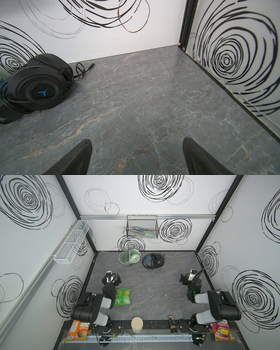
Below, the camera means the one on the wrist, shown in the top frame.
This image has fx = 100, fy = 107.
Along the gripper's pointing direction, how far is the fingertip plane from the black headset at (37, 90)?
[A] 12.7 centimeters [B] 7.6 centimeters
A

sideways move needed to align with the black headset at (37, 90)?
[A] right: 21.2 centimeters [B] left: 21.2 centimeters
B

